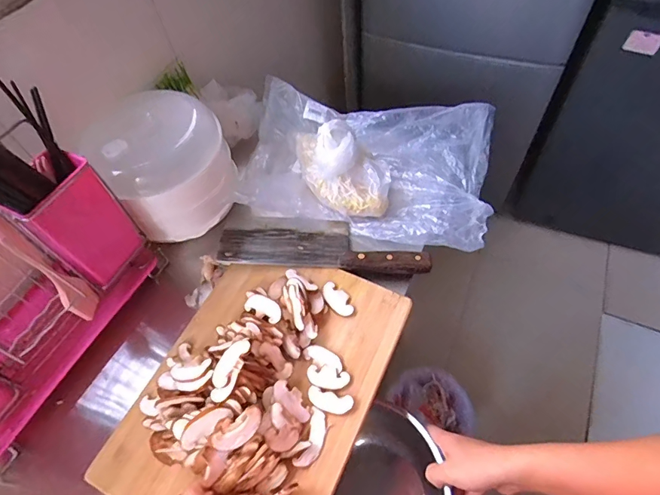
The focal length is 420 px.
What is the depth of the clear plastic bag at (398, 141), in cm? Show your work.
Edge pixels: (239, 179), (493, 211)
Real size across the view ≈ 40.7 cm
Size in pixels = √((493 - 239)² + (211 - 179)²) = 256 px
Depth = focal length × real size / size in pixels = 420 × 40.7 / 256 = 66.8 cm
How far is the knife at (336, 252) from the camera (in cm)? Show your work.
Edge pixels: (220, 241), (431, 259)
Real size across the view ≈ 31.2 cm
Size in pixels = √((431 - 220)² + (259 - 241)²) = 212 px
Depth = focal length × real size / size in pixels = 420 × 31.2 / 212 = 61.8 cm
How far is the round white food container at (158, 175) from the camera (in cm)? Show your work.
Edge pixels: (121, 101), (218, 224)
Real size across the view ≈ 23.0 cm
Size in pixels = √((218 - 121)² + (224 - 101)²) = 157 px
Depth = focal length × real size / size in pixels = 420 × 23.0 / 157 = 61.5 cm
